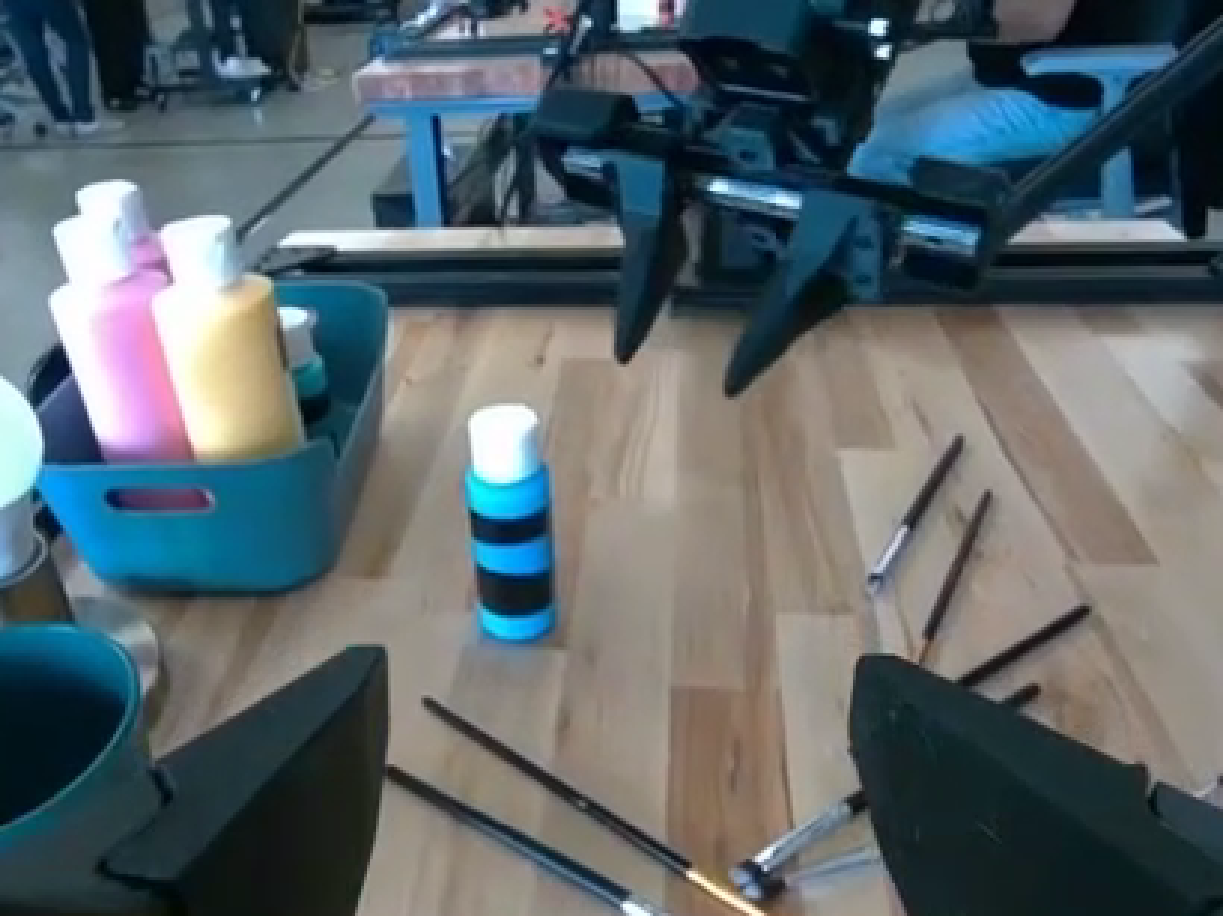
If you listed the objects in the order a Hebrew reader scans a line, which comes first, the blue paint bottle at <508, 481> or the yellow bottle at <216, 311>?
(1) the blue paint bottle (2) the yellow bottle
(1) the blue paint bottle
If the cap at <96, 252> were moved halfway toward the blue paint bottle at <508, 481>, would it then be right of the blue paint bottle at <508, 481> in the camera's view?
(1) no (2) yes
(1) no
